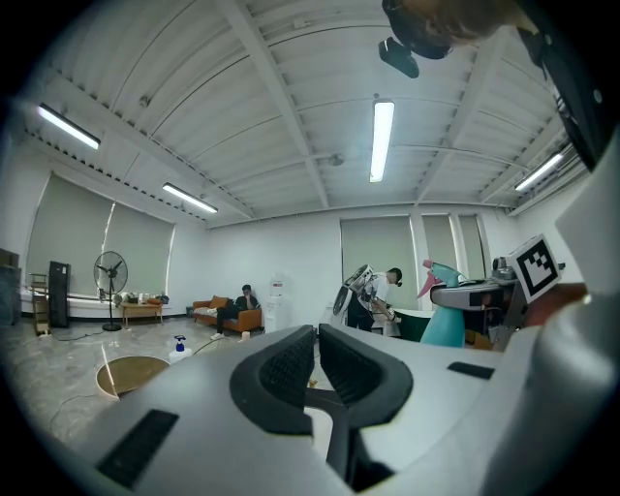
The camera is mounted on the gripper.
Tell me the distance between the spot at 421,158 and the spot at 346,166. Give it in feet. 3.8 feet
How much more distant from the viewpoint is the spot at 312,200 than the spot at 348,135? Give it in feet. 5.0 feet
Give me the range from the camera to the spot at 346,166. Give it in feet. 6.6 feet
